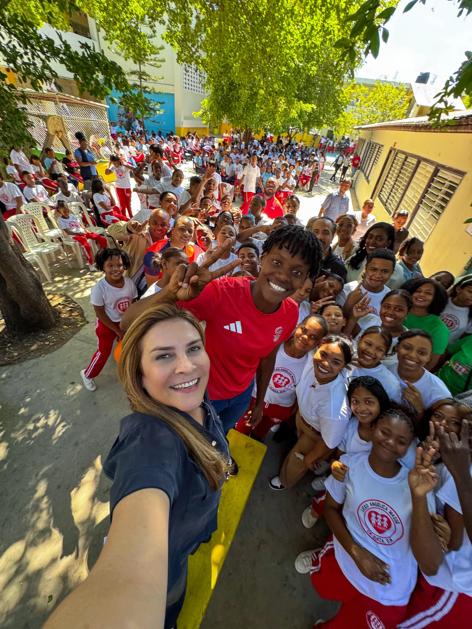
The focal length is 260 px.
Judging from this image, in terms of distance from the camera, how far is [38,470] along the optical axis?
2.43 metres

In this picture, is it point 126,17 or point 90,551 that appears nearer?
point 90,551

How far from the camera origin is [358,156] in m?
22.4

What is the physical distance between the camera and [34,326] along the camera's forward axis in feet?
12.4

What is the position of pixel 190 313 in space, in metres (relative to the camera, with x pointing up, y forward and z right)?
(0.00, 1.31, -0.23)

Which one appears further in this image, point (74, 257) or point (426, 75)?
point (426, 75)

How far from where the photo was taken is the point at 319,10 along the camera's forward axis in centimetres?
451

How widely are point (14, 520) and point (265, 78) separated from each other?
27.4 feet

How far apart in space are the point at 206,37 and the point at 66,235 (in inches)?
194

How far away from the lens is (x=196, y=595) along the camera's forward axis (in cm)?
162

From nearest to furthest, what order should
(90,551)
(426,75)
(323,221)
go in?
1. (90,551)
2. (323,221)
3. (426,75)

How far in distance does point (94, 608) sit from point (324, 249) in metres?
3.59

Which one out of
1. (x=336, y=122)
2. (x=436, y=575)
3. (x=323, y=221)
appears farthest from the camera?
(x=336, y=122)

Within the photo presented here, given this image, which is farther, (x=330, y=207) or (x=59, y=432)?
(x=330, y=207)

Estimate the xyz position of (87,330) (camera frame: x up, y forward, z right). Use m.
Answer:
(-0.24, 4.06, -2.27)

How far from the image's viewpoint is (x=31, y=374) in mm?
3293

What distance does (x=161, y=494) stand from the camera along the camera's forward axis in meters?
0.84

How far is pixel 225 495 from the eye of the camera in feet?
6.83

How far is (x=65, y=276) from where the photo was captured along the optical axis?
17.0 feet

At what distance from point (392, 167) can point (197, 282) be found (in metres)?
12.8

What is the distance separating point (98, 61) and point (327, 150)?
4322cm

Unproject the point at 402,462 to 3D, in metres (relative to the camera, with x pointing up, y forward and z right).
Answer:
(-0.97, 1.74, 1.09)

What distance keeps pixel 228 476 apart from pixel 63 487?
1519 millimetres
